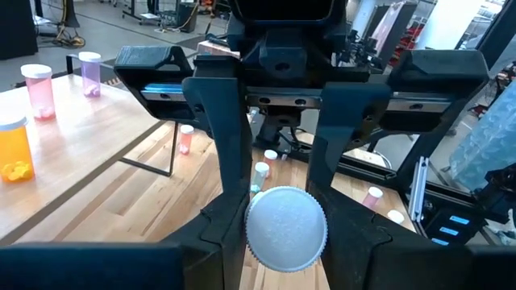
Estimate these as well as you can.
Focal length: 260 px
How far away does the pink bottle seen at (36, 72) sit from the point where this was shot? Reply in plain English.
Depth: 0.296 m.
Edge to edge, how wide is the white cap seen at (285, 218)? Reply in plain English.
Roughly 0.026 m.
